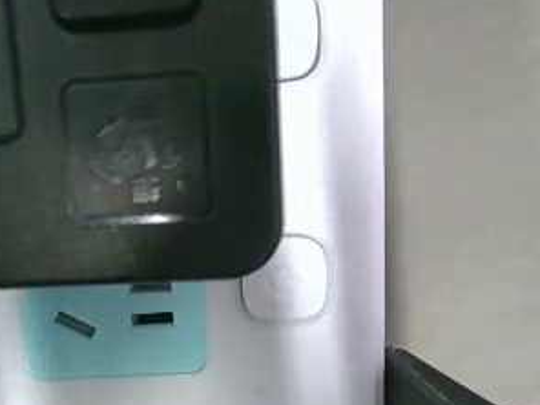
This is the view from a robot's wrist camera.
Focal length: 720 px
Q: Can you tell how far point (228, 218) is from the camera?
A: Depth: 73 mm.
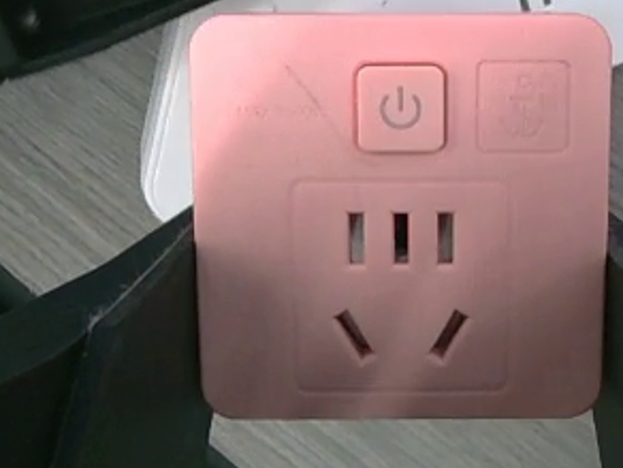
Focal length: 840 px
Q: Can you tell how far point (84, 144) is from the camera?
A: Depth: 303 mm.
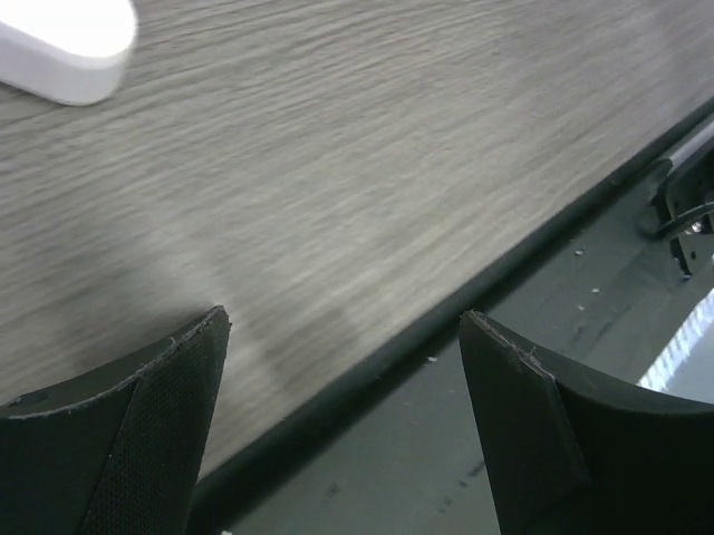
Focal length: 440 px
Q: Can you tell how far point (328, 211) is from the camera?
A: Depth: 180 mm.
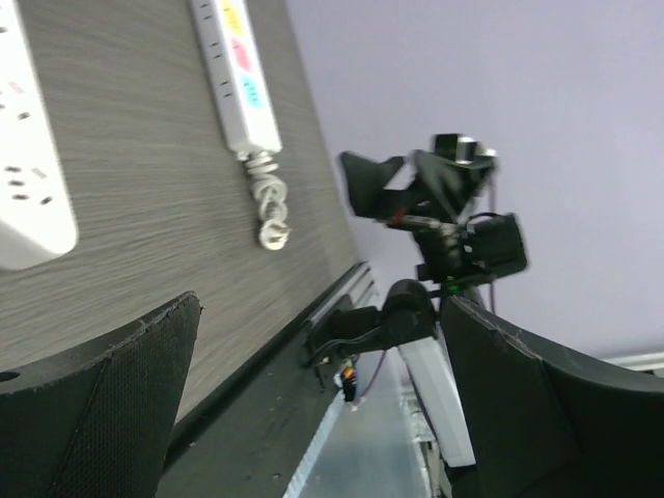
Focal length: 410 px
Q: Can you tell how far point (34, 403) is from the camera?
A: Depth: 64 mm.
